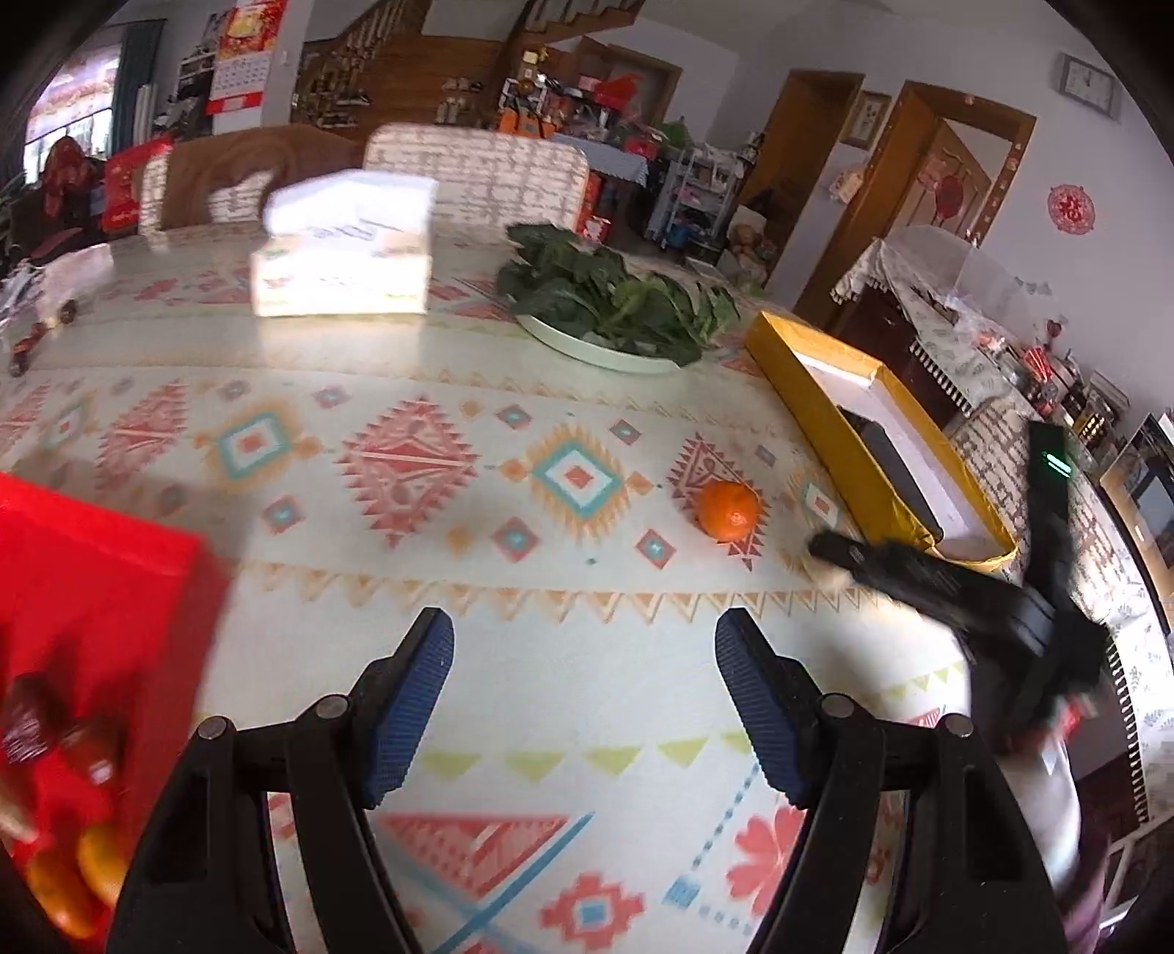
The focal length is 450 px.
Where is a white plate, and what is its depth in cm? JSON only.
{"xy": [587, 349], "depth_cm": 31.2}
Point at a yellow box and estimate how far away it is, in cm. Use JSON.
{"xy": [874, 433], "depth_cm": 38.8}
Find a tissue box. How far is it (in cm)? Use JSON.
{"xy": [342, 249], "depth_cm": 25.3}
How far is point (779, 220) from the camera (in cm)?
272.0
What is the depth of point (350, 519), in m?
0.186
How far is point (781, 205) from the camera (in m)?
2.691
